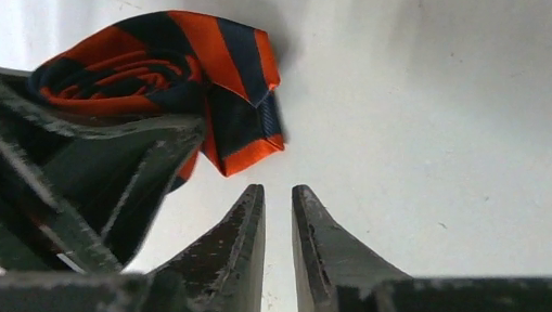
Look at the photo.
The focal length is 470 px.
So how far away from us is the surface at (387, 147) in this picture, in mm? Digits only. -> 173
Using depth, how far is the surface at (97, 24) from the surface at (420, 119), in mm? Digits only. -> 270
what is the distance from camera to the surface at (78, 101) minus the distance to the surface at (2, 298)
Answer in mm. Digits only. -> 145
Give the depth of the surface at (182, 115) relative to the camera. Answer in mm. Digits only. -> 208
